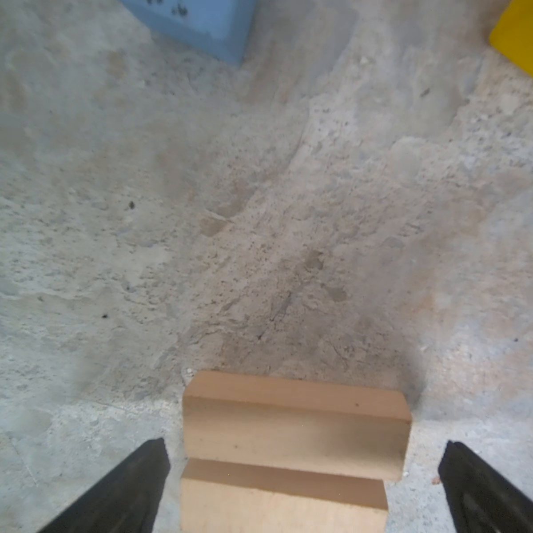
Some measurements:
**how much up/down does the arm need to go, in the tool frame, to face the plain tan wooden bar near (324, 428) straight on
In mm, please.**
Up: 5 mm.

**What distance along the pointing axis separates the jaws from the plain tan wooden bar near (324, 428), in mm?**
About 6 mm.

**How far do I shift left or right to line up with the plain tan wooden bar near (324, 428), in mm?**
Right: 7 mm.

